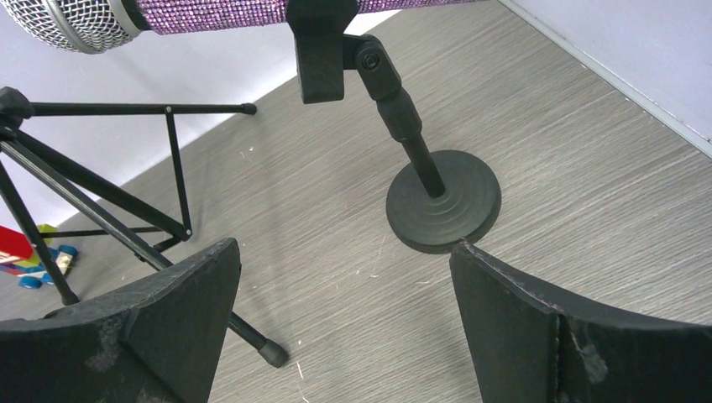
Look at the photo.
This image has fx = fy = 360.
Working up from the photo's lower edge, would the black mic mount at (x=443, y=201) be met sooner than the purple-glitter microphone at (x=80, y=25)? yes
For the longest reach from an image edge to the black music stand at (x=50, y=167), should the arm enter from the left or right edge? right
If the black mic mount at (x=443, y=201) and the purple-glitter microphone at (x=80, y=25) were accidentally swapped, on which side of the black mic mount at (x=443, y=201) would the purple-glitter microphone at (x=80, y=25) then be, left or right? right
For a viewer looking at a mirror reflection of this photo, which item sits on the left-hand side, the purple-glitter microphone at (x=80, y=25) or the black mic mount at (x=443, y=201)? the black mic mount
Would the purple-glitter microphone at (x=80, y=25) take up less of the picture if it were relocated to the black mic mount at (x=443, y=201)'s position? yes
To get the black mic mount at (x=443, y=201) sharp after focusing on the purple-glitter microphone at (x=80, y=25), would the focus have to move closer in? no
